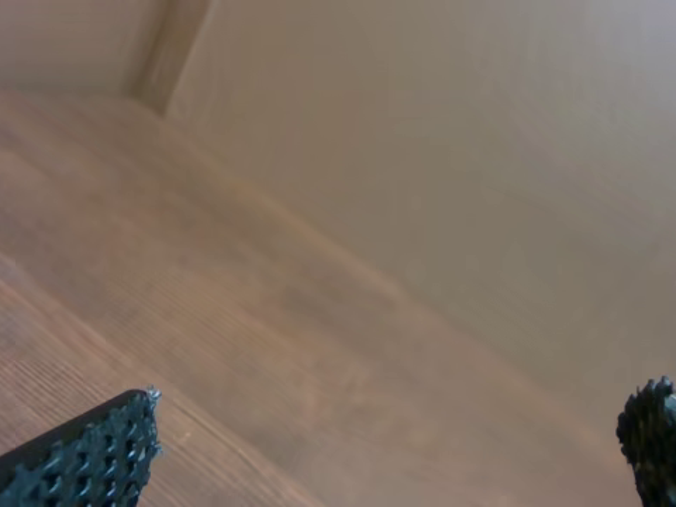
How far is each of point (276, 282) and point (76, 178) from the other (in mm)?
226

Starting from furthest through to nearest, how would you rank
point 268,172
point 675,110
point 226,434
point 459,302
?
point 268,172 > point 459,302 > point 675,110 > point 226,434

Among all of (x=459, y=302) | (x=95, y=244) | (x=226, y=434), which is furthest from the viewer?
(x=459, y=302)

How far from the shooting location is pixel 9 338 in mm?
301

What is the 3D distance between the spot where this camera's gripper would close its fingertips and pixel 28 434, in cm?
24.6

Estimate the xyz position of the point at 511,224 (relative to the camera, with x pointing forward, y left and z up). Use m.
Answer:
(0.587, -0.230, 0.038)

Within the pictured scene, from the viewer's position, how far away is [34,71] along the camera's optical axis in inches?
23.59

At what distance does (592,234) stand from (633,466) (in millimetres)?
542

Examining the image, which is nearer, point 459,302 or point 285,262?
point 285,262

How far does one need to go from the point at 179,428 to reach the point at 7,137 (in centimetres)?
37.2

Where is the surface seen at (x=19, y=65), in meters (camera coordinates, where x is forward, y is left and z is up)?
(0.578, 0.380, 0.225)

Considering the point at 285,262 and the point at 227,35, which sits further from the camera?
the point at 227,35

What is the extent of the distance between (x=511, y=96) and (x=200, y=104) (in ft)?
1.48

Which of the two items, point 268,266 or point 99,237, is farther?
point 268,266

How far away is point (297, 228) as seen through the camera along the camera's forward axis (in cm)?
64.5

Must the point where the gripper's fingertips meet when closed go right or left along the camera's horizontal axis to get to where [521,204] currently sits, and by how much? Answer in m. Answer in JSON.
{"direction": "right", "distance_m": 0.232}

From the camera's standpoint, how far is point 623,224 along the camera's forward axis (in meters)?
0.54

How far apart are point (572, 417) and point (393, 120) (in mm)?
461

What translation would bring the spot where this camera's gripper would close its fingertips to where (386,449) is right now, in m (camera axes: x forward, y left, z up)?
(0.278, -0.033, -0.128)

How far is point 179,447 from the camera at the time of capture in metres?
0.29

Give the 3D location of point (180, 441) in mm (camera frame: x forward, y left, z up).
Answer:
(296, 98, -119)

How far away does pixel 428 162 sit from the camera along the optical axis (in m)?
0.61

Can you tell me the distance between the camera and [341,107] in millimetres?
632

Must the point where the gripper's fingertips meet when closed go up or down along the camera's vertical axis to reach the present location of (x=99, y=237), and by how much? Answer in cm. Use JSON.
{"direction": "up", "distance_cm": 4.8}

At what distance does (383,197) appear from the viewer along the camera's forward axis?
63.9cm

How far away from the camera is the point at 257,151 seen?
692 mm

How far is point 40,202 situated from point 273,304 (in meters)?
0.23
